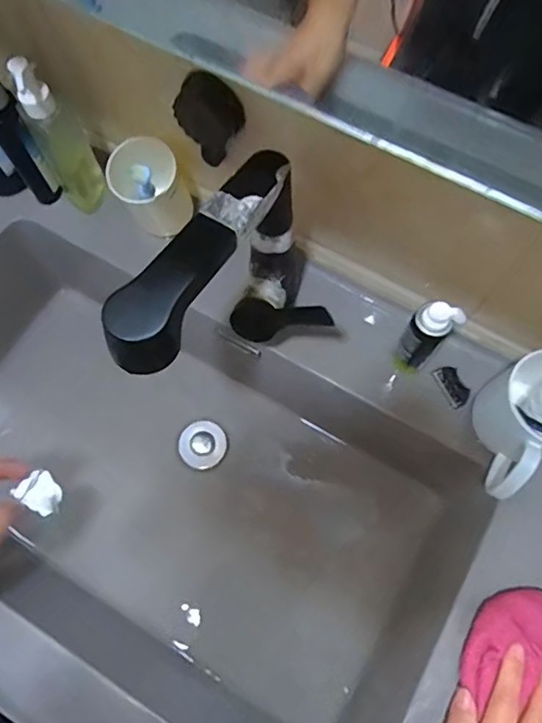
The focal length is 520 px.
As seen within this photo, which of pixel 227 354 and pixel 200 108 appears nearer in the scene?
pixel 200 108

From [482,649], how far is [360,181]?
0.425 meters

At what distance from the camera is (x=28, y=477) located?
0.489m

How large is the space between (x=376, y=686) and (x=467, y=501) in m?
0.201

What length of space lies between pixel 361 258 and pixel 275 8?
80.3 cm

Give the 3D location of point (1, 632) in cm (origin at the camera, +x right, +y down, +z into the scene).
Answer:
(-23.8, 23.9, 46.3)

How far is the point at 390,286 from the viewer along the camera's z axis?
0.577 metres

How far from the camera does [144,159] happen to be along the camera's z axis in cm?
48.4

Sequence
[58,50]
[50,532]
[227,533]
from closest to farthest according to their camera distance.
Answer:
[58,50], [50,532], [227,533]

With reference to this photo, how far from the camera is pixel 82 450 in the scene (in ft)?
2.111

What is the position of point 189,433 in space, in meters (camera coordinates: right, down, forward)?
(-0.100, 0.087, 0.641)

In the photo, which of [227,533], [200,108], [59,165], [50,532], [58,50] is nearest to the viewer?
[200,108]

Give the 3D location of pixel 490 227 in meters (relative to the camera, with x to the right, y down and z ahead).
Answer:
(0.215, -0.131, 0.513)

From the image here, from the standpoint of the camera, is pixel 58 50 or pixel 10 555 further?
pixel 10 555

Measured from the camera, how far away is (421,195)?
1.675ft

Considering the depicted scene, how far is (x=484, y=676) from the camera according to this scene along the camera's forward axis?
1.410ft

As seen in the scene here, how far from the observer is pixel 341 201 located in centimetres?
51.3

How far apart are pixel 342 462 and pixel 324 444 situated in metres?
0.034

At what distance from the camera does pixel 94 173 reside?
0.569 metres

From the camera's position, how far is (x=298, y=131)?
17.46 inches

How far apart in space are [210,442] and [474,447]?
0.305 meters

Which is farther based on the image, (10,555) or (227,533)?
(227,533)

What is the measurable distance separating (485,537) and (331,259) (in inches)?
12.20
